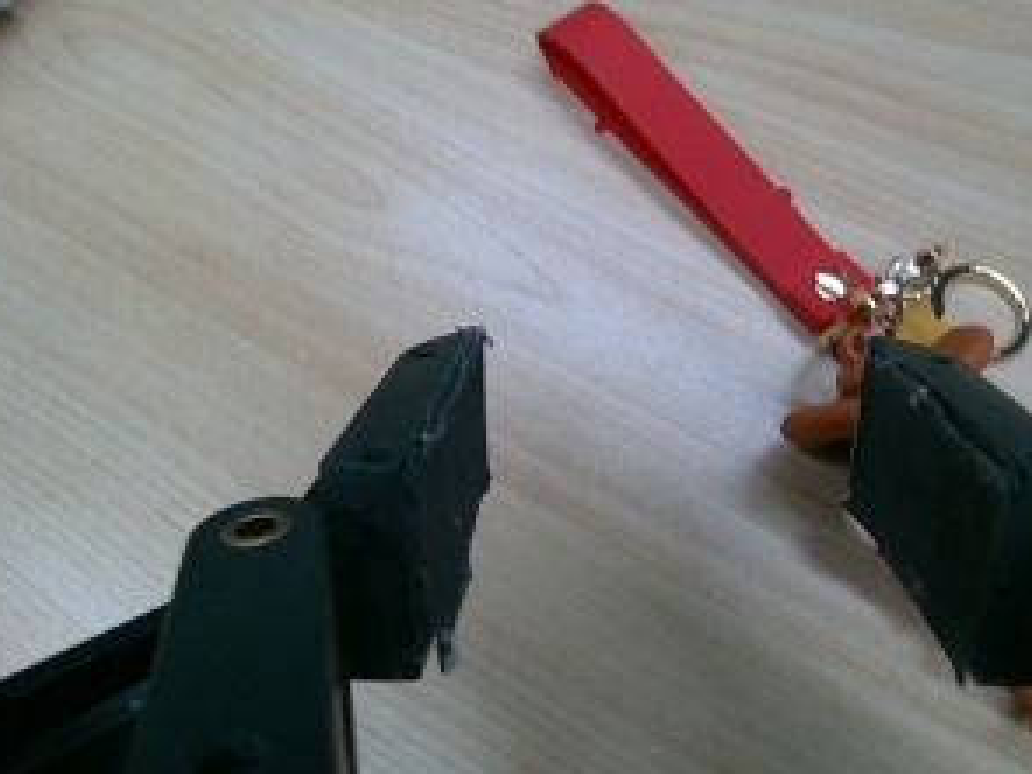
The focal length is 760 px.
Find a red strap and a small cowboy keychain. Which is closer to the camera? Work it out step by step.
Red strap: pixel (606, 64), depth ~ 18.2 cm
Small cowboy keychain: pixel (848, 302), depth ~ 16.1 cm
Comparison: 16.1 < 18.2
Answer: small cowboy keychain
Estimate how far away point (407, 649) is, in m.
0.078
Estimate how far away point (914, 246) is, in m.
0.175
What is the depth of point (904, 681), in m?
0.138
